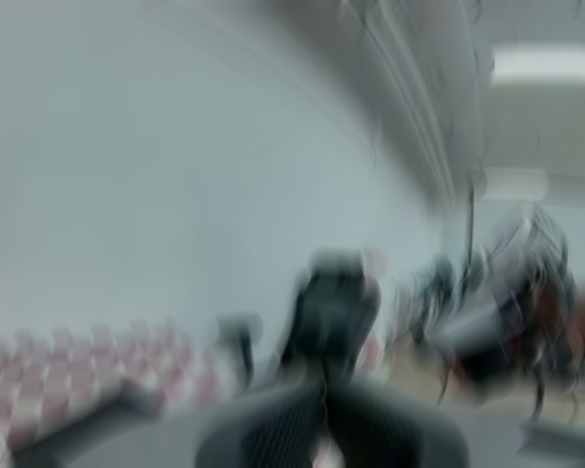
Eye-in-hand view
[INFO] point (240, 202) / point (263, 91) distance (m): 0.7
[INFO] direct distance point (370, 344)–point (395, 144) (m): 2.6
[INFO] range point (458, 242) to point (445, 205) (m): 0.9
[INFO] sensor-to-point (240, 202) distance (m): 1.1
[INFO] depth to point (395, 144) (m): 2.7
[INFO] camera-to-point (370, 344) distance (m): 1.3
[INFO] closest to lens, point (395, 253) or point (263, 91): point (263, 91)
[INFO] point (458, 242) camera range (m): 3.8
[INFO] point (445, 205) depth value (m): 4.1
